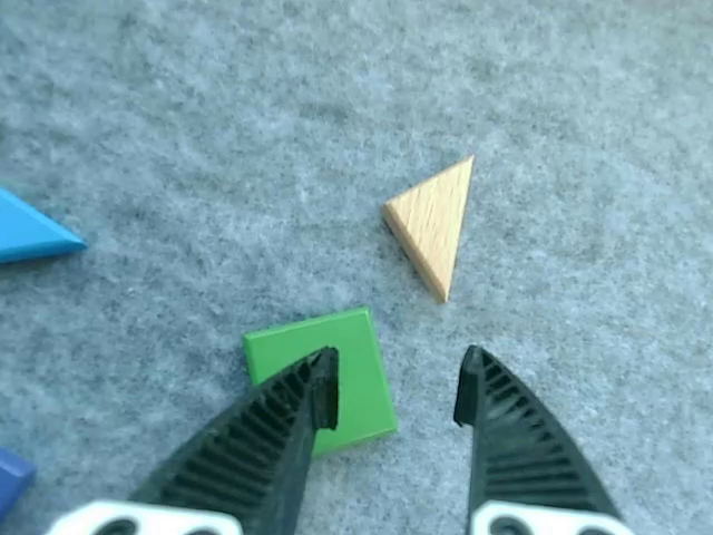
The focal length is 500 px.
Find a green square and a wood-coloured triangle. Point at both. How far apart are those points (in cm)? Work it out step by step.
Green square: pixel (359, 380), depth ≈ 13.7 cm
Wood-coloured triangle: pixel (433, 223), depth ≈ 15.0 cm
Offset across the image ≈ 4.9 cm
Depth offset = 15.0 - 13.7 = 1.3 cm
Straight-line distance = √(offset across the image² + depth offset²) = √(4.9² + 1.3²) = 5.1 cm
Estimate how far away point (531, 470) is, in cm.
8.1
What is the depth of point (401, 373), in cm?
14.9
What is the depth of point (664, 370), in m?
0.17
